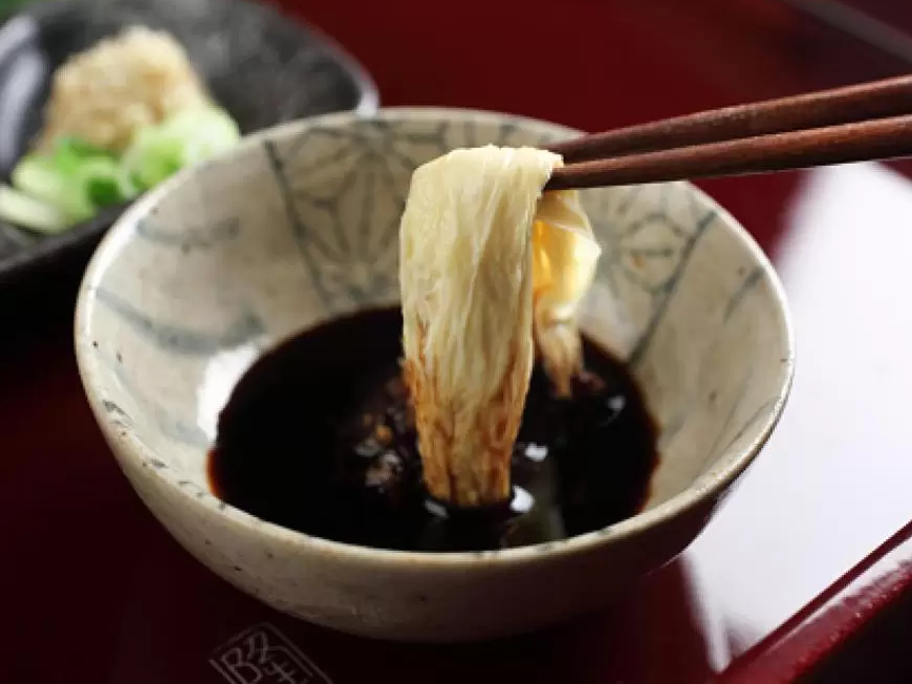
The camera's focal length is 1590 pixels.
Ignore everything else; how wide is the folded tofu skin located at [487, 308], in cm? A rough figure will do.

3 cm

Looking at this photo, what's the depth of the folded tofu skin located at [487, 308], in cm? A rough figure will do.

25 cm

